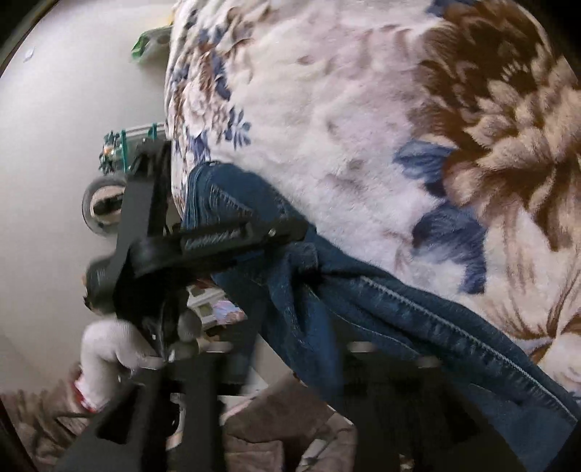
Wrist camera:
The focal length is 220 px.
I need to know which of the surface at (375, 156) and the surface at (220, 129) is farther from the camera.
the surface at (220, 129)
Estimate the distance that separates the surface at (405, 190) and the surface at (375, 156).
29 millimeters
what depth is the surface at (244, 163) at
245 millimeters
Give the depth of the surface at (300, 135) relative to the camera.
169 millimeters
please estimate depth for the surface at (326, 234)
182 millimeters
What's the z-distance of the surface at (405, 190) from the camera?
120 millimeters
